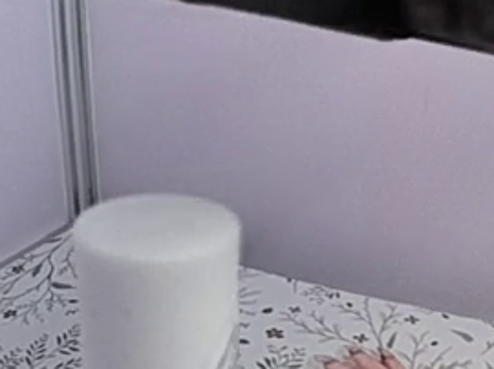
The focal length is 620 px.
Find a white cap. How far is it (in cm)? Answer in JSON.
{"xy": [156, 258], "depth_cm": 4.9}
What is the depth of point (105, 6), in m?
0.743
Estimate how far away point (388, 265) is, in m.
0.644
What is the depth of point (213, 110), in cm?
70.6
